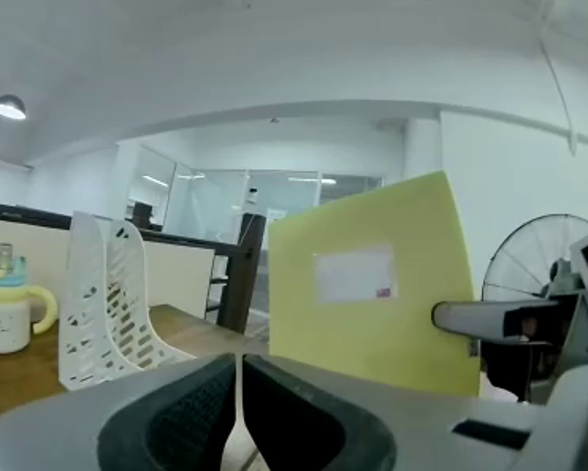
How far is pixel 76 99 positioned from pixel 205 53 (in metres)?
2.853

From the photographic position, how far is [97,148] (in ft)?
8.698

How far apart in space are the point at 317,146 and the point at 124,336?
3711 millimetres

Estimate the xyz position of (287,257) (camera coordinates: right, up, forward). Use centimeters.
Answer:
(-0.7, -2.7, 29.7)

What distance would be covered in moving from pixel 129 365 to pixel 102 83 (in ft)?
14.130

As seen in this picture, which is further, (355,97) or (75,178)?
(75,178)

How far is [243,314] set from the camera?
170.4 centimetres

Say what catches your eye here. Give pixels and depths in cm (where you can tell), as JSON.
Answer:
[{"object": "folder", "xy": [371, 297], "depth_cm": 24.0}, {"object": "file holder", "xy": [108, 297]}]

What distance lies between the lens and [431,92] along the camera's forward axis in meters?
1.442

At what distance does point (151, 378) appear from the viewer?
0.225 feet

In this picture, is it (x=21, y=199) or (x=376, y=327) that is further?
(x=21, y=199)

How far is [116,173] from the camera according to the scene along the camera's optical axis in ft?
8.633

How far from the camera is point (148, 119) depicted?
84.58 inches

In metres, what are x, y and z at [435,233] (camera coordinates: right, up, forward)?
(0.135, 0.002, 0.224)

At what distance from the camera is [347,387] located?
3.03 inches

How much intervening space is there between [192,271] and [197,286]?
0.298 ft

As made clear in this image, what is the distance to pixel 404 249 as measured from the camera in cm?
23.5

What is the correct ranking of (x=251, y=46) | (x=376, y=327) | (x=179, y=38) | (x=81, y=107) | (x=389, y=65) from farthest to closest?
1. (x=81, y=107)
2. (x=179, y=38)
3. (x=251, y=46)
4. (x=389, y=65)
5. (x=376, y=327)
